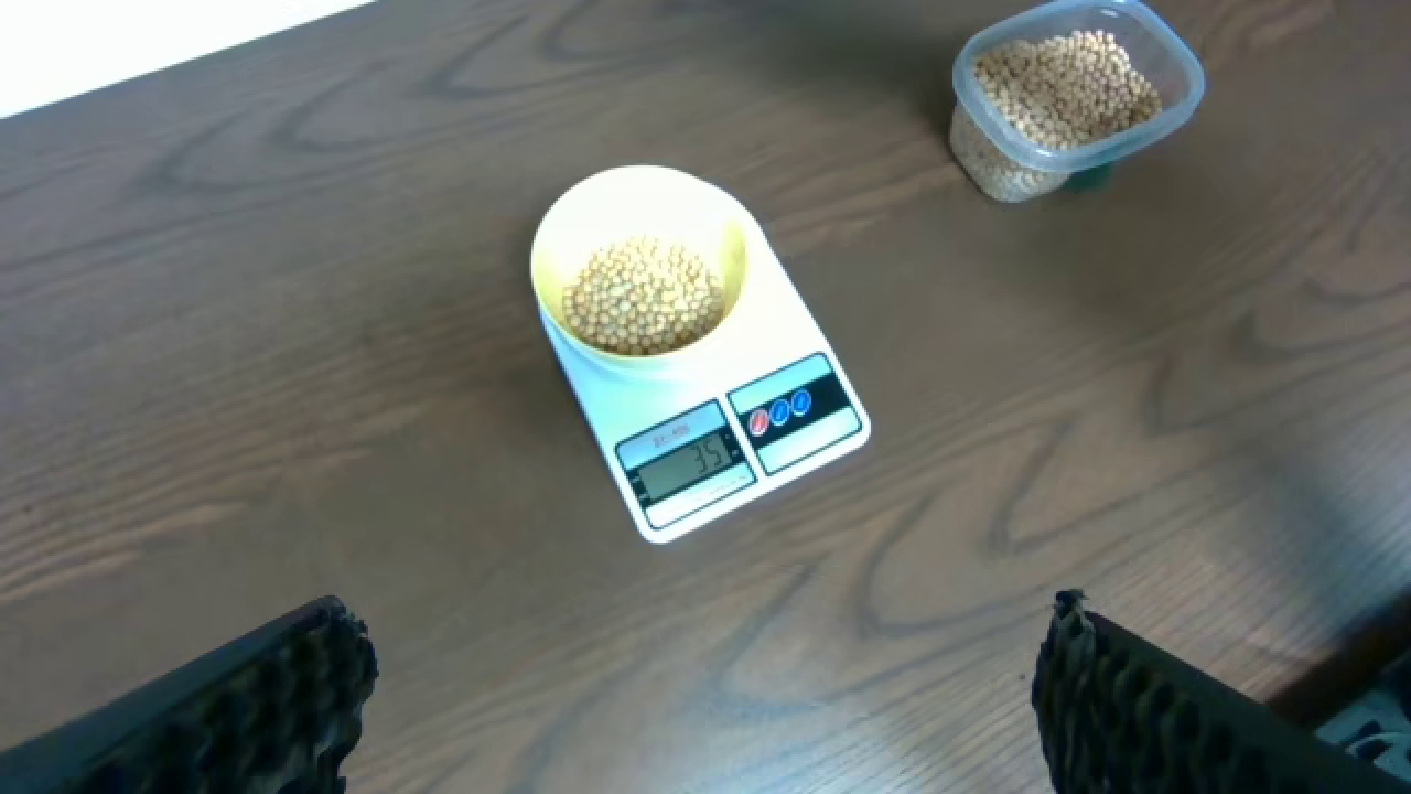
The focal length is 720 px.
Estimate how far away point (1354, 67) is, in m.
0.58
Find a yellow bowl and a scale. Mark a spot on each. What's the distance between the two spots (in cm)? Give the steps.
Yellow bowl: pixel (640, 199), depth ≈ 41.6 cm
Scale: pixel (722, 415), depth ≈ 42.4 cm
Gap in the image plane ≈ 13.4 cm
Depth gap = 42.4 - 41.6 = 0.8 cm
Straight-line distance = √(gap in the image plane² + depth gap²) = √(13.4² + 0.8²) = 13.4 cm
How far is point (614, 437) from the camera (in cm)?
41.4
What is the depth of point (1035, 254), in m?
0.50
